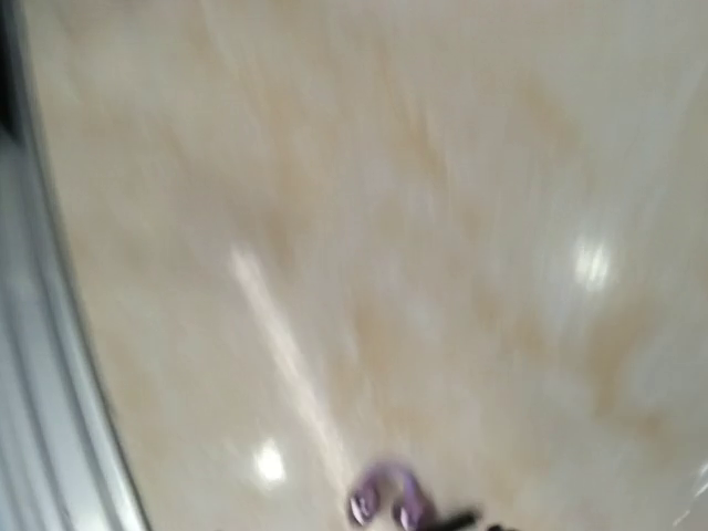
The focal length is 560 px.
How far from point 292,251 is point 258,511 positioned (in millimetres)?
108

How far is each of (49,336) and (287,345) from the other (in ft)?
0.448

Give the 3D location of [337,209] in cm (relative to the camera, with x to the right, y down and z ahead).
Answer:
(-0.4, -2.3, 23.4)

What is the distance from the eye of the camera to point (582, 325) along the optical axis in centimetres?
19.3

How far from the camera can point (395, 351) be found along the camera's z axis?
0.212 m

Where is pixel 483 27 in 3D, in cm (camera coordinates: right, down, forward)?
(6.0, -10.5, 23.5)

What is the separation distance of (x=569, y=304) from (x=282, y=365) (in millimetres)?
113

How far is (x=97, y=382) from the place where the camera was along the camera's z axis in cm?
25.4

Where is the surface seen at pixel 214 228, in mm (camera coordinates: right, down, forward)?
(-61, -17, 252)

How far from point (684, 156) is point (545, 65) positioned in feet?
0.221

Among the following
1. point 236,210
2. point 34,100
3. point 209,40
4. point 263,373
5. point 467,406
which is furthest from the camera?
point 34,100

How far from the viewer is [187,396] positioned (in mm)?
236

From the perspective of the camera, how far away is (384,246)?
0.734ft

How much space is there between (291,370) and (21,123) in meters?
0.244

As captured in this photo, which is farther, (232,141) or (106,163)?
(106,163)

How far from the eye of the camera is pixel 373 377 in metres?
0.212

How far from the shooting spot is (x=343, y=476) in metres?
0.207

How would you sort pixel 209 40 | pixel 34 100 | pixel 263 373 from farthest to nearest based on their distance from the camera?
pixel 34 100 → pixel 209 40 → pixel 263 373

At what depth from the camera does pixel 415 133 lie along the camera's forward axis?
0.232 meters

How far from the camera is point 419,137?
231mm

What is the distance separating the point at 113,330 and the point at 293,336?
95mm

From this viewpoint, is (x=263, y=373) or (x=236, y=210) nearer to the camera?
(x=263, y=373)

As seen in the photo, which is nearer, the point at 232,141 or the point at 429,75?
the point at 429,75
